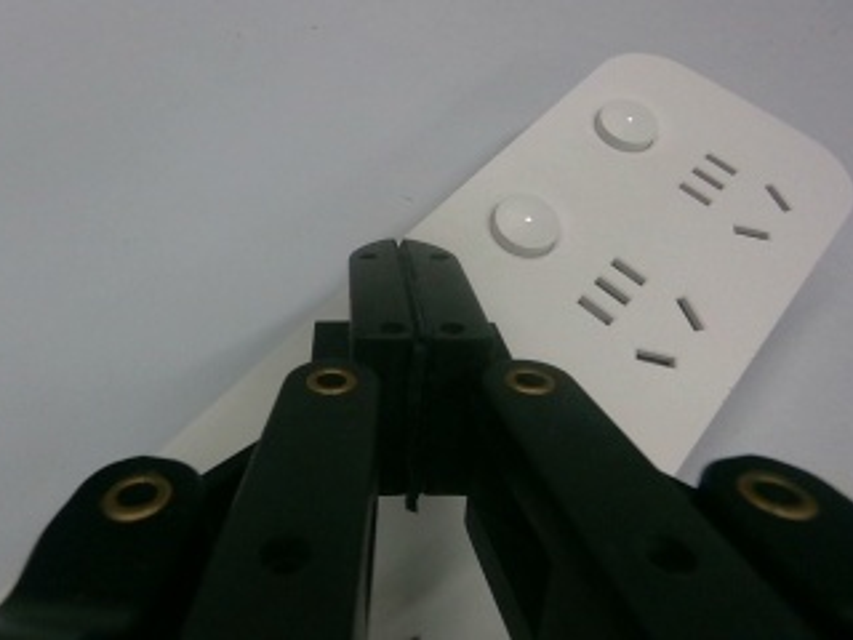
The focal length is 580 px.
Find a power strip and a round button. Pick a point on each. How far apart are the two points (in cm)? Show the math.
Power strip: pixel (638, 233), depth ≈ 12.6 cm
Round button: pixel (625, 121), depth ≈ 13.8 cm
Gap across the image ≈ 2.9 cm
Depth gap = 13.8 - 12.6 = 1.2 cm
Total distance = √(gap across the image² + depth gap²) = √(2.9² + 1.2²) = 3.1 cm
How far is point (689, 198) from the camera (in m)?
0.131
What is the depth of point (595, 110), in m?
0.142
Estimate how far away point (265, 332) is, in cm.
14.5
